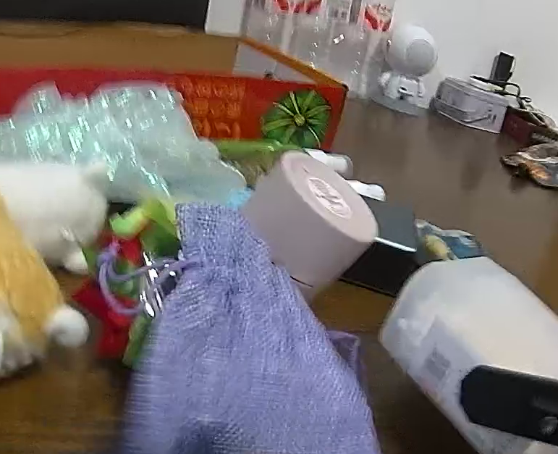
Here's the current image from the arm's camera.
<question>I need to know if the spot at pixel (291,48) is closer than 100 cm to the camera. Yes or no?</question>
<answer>yes</answer>
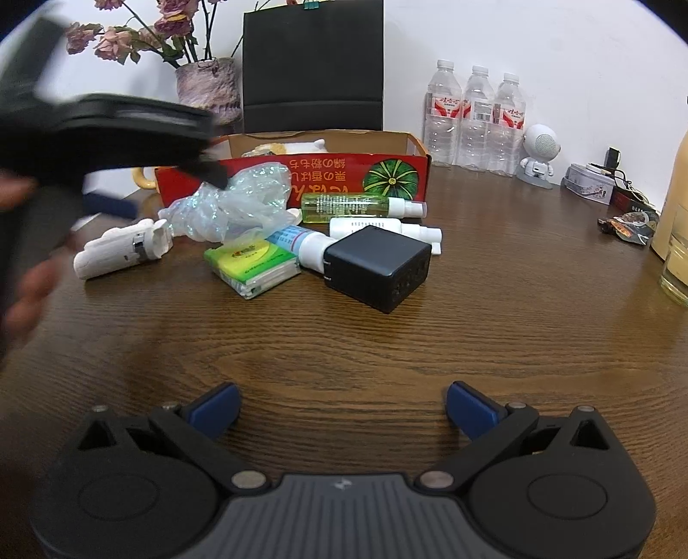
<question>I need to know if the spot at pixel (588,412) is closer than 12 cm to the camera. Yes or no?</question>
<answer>yes</answer>
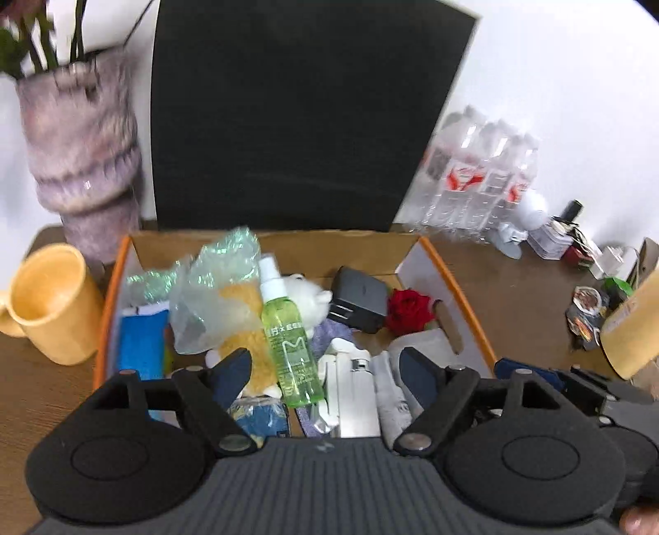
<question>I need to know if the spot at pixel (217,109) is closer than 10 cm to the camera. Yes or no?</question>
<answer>no</answer>
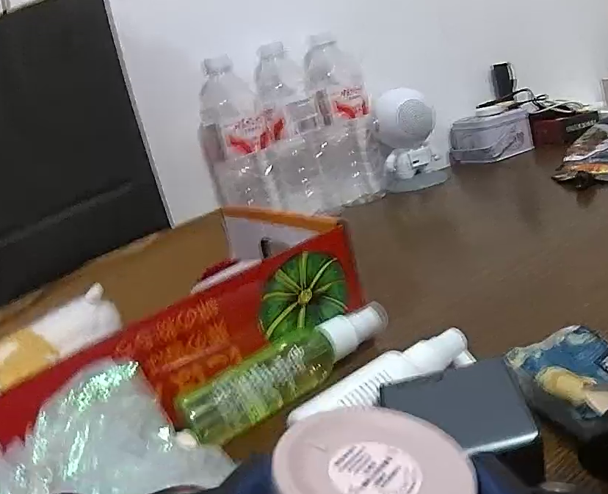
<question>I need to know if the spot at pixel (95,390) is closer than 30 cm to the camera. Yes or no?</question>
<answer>yes</answer>
